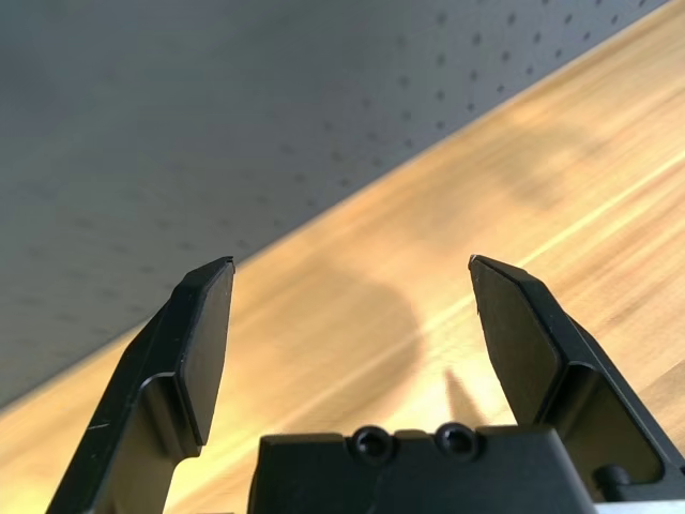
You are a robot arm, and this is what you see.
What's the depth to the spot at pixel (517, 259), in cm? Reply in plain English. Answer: The distance between the lens and the spot at pixel (517, 259) is 25.1 centimeters.
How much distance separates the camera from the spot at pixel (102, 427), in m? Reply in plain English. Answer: Seen from the camera, the spot at pixel (102, 427) lies at a depth of 0.068 meters.
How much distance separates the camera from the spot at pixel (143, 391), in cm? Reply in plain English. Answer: The depth of the spot at pixel (143, 391) is 7.4 centimeters.
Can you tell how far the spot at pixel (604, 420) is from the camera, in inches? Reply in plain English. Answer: Looking through the camera, the spot at pixel (604, 420) is about 3.0 inches away.
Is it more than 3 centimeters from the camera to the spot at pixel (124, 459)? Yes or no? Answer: yes
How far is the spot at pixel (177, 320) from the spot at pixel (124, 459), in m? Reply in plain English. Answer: The spot at pixel (124, 459) lies at a distance from the spot at pixel (177, 320) of about 0.031 meters.
